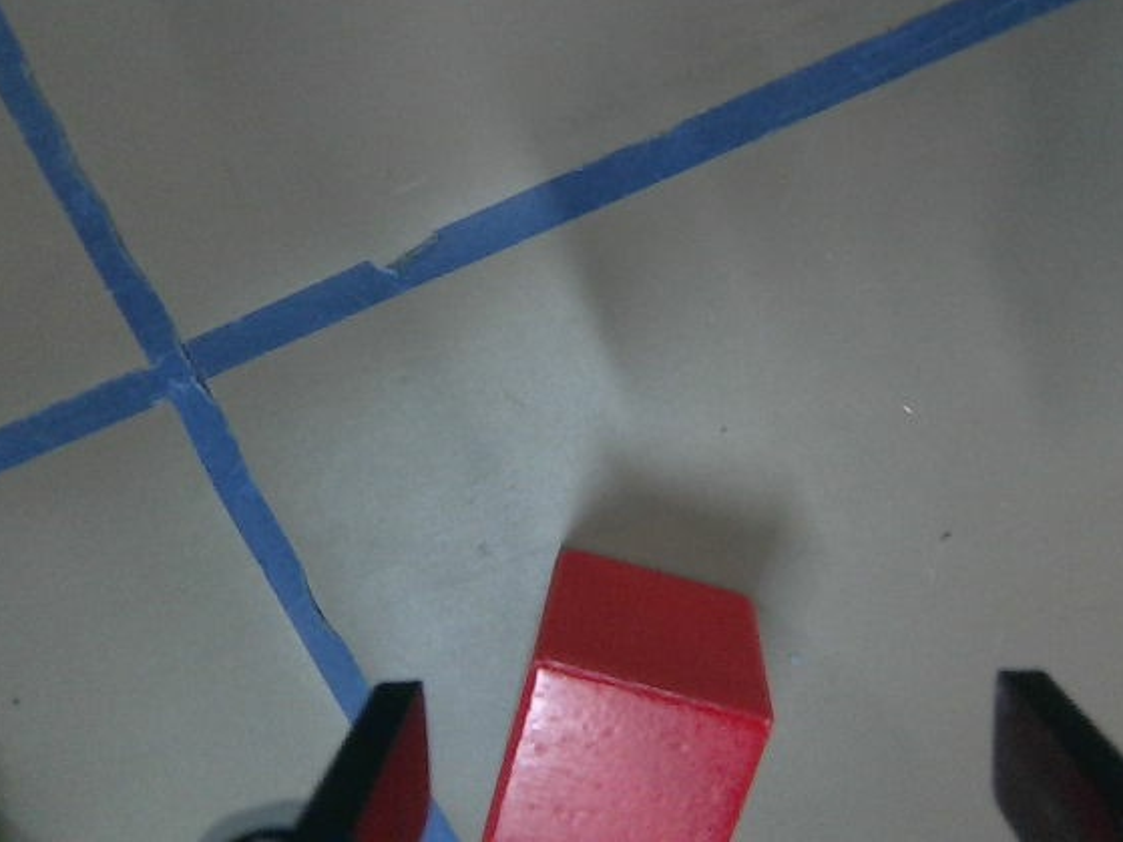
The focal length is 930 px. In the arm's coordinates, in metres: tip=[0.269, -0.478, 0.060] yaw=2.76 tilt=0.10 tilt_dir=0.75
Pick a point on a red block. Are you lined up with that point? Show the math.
Red block: pixel (645, 716)
Spot straight below the gripper: (696, 539)
Offset right in the image ≈ -0.011 m
Offset up in the image ≈ -0.017 m
Image right, in the arm's axes = (cos(yaw), sin(yaw)) = (cos(2.76), sin(2.76)) = (-0.928, 0.372)
Image up, in the arm's axes = (-sin(yaw), cos(yaw)) = (-0.372, -0.928)
Move = offset right · image right + offset up · image up = -0.011 · (-0.928, 0.372) + (-0.017) · (-0.372, -0.928) = (0.017, 0.012) m
Goal = tip + move = (0.269, -0.478) + (0.017, 0.012) = (0.286, -0.466) m
Length of the move = √(0.017² + 0.012²) = 0.021 m
Lined up (within 0.02 m)? 0.021 ≥ 0.02, so no
